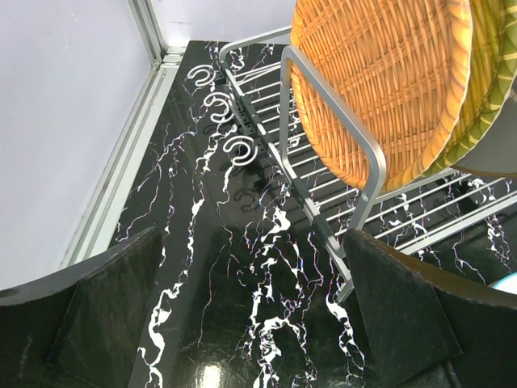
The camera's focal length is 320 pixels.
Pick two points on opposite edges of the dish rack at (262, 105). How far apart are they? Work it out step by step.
Actual size ≈ 36.9 cm
Opposite edges: (220, 50), (383, 216)
Size in the image = √((383 − 220)² + (216 − 50)²) = 233 px
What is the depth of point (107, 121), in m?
0.557
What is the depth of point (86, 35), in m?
0.483
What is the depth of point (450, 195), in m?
0.461
